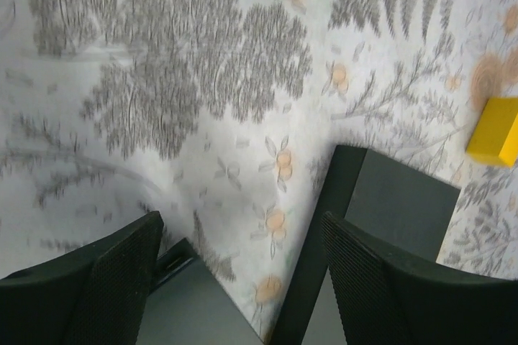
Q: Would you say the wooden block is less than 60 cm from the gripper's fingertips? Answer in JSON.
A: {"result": true}
